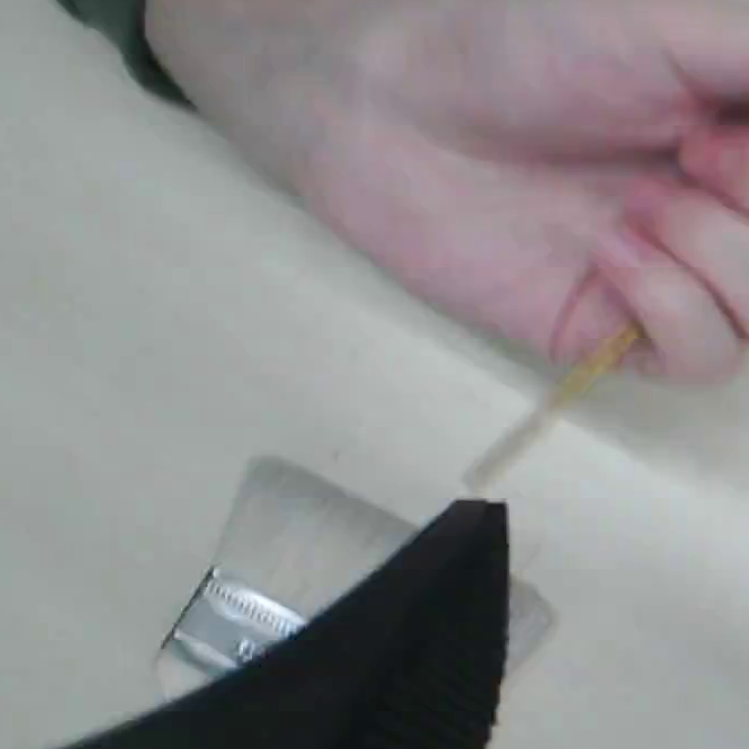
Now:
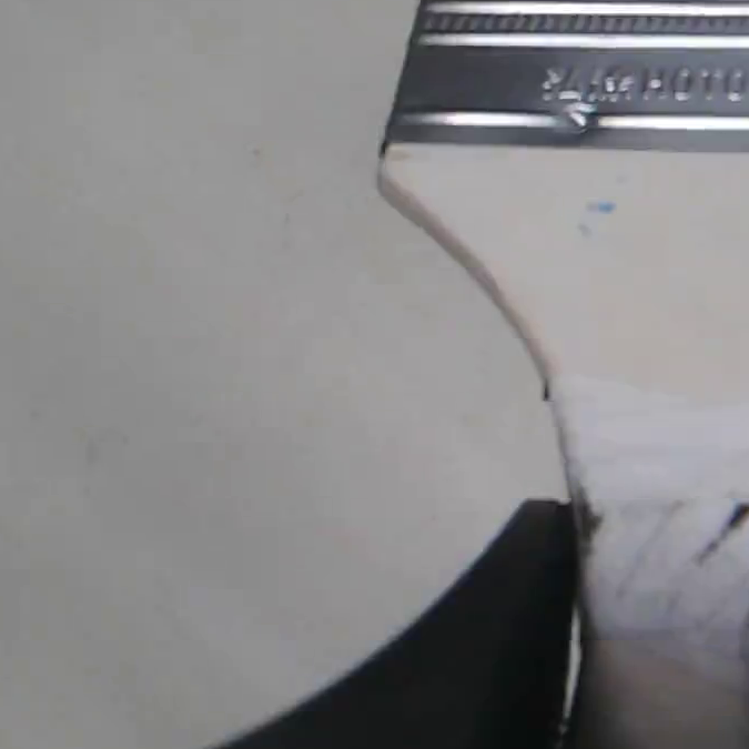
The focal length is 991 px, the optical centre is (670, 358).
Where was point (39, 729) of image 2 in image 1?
out of view
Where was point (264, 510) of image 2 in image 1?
out of view
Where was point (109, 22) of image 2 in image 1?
out of view
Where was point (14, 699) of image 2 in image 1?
out of view
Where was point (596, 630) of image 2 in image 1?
on the gripper
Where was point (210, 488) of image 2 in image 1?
out of view
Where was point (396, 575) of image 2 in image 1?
out of view
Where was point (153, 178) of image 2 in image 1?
out of view
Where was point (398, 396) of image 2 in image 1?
out of view
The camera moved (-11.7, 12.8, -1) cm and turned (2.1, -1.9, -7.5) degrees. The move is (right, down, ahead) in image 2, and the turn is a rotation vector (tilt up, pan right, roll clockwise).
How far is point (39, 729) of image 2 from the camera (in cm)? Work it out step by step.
Same point in image 1: out of view, so can't triangulate
Estimated depth ≈ 29.0 cm
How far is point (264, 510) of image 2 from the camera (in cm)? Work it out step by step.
Same point in image 1: out of view, so can't triangulate
Estimated depth ≈ 30.6 cm
